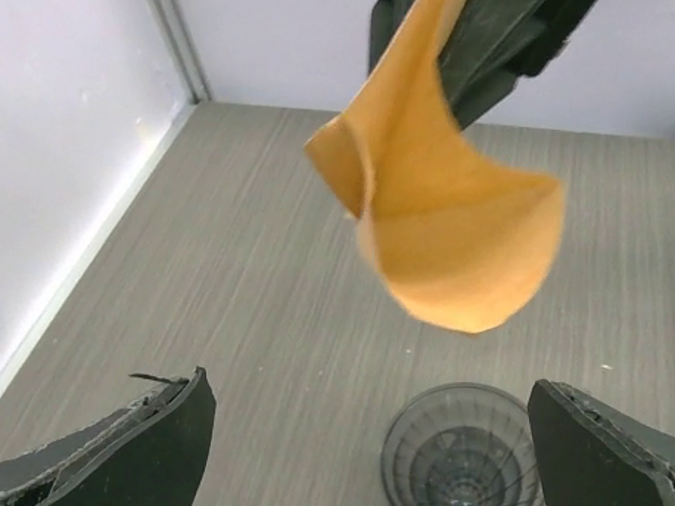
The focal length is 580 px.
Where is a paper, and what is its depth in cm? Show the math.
Position in the image: (460, 230)
Edges: (389, 48), (493, 327)
Apparent size = √((493 − 389)² + (327 − 48)²) = 298 px
Physical size ≈ 5.4 cm
Depth = focal length × physical size ÷ apparent size = 580 × 5.4 ÷ 298 = 10.5 cm
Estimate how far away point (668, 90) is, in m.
0.74
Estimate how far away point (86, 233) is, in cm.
72.8
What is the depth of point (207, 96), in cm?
90.3
